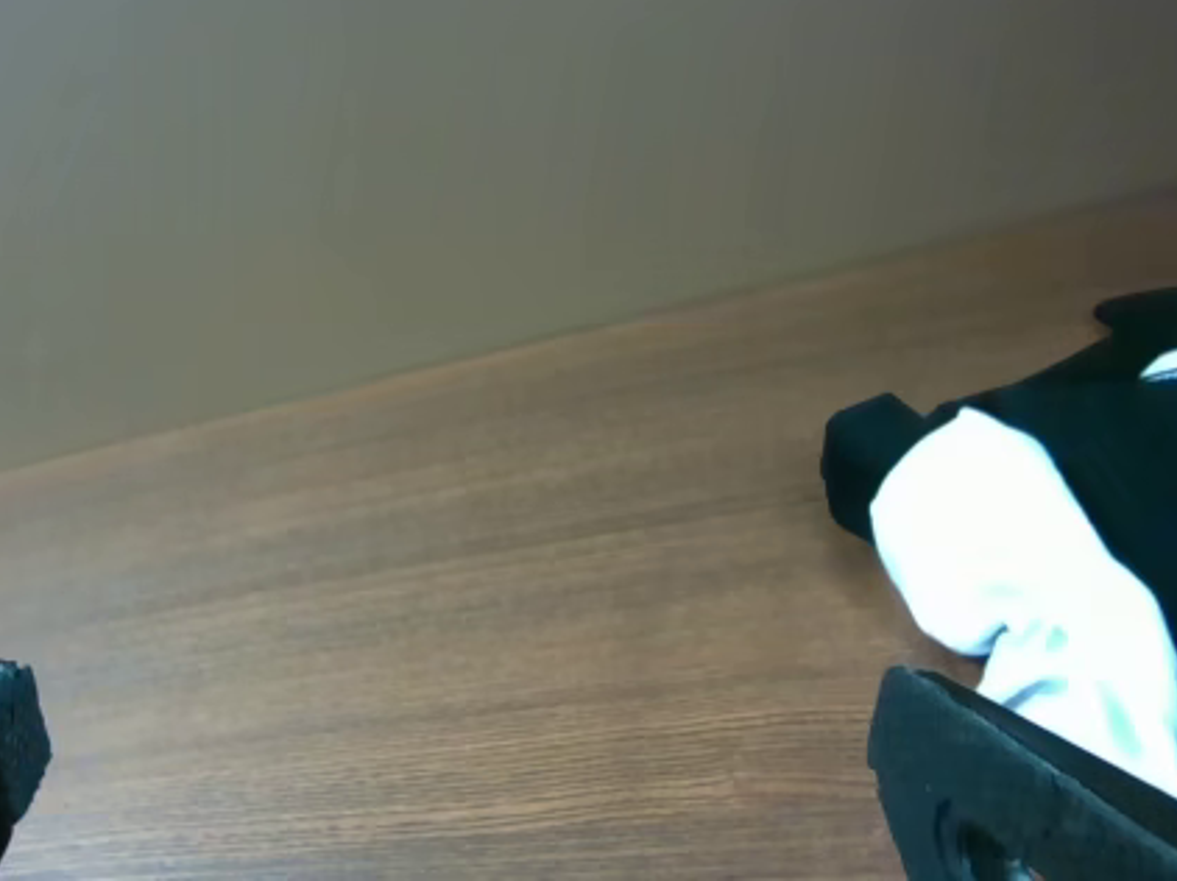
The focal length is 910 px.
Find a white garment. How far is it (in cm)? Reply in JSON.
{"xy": [1019, 592], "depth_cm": 28.3}
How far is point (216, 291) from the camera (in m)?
0.64
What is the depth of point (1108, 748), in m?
0.23
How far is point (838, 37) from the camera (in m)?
0.52
